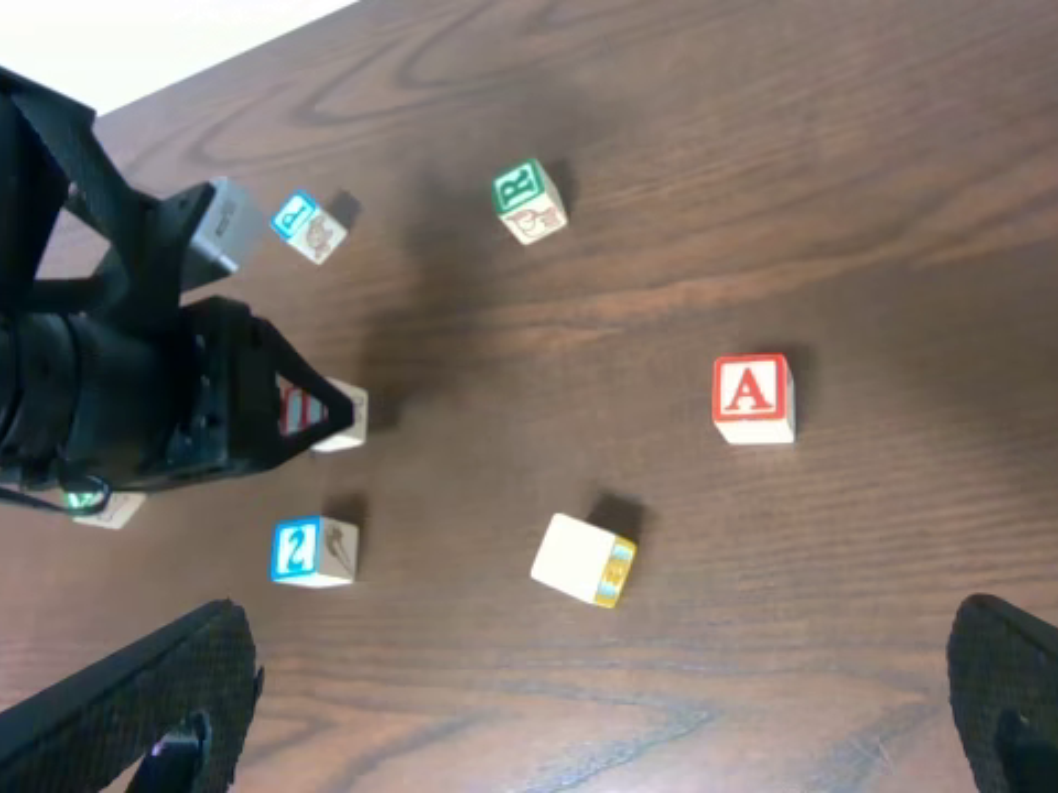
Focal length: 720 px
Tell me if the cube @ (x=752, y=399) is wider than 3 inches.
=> No
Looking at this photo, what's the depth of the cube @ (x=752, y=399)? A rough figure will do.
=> It's roughly 12 inches from the lens.
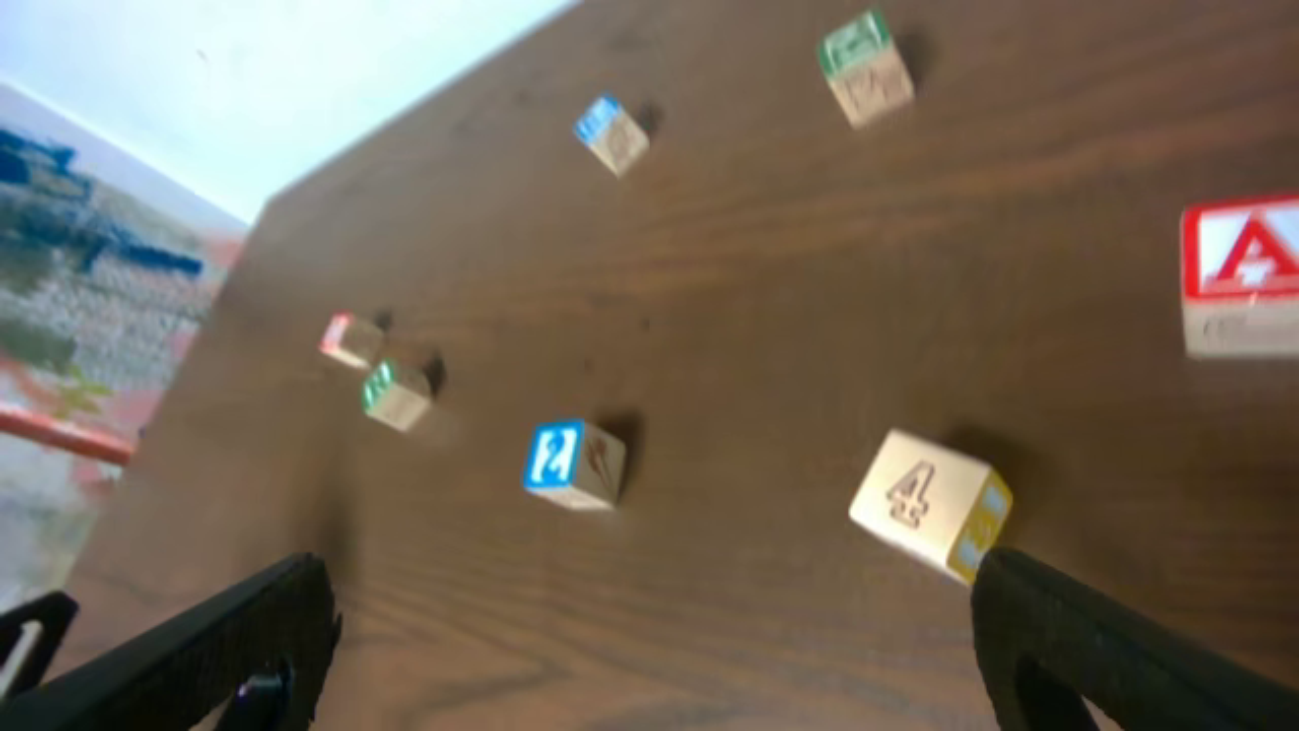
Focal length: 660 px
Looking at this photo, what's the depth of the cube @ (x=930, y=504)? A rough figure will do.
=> It's roughly 7 inches from the lens.
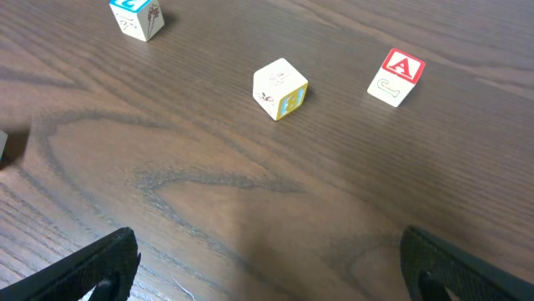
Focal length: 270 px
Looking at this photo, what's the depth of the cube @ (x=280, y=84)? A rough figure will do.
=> It's roughly 8 inches from the lens.
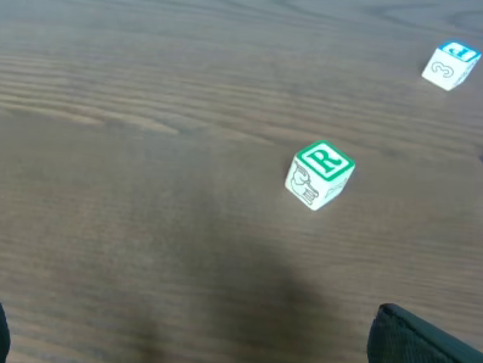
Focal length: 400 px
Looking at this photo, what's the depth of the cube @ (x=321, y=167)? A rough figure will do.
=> It's roughly 10 inches from the lens.
